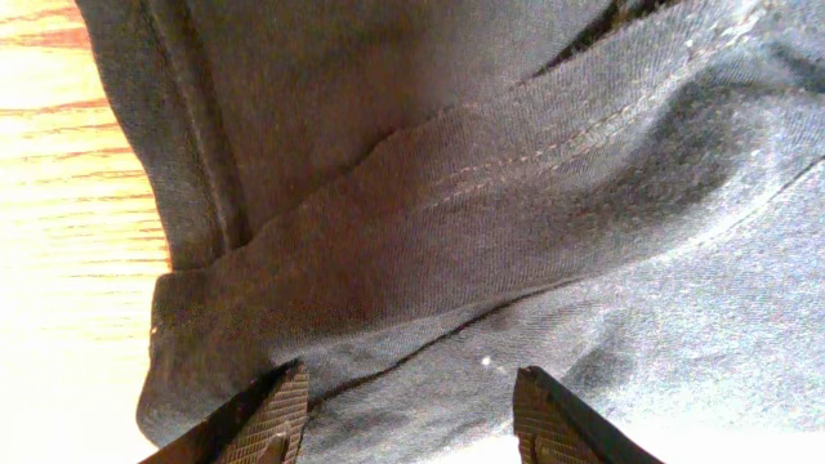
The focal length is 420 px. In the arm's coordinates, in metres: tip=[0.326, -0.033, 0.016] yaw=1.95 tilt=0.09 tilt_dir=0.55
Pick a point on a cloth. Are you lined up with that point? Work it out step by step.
Cloth: pixel (471, 200)
Where the gripper would land: (409, 317)
Error right in the picture ≈ 0.014 m
Error up in the picture ≈ 0.035 m
Picture right, in the arm's axes = (cos(yaw), sin(yaw)) = (cos(1.95), sin(1.95)) = (-0.370, 0.929)
Picture up, in the arm's axes = (-sin(yaw), cos(yaw)) = (-0.929, -0.370)
Move = error right × picture right + error up × picture up = 0.014 × (-0.370, 0.929) + 0.035 × (-0.929, -0.370) = (-0.038, 0.000) m
Target = tip + move = (0.326, -0.033) + (-0.038, 0.000) = (0.288, -0.033) m
Length of the move = √((-0.038)² + 0.000²) = 0.038 m
Lined up (within 0.02 m)? 0.038 ≥ 0.02, so no
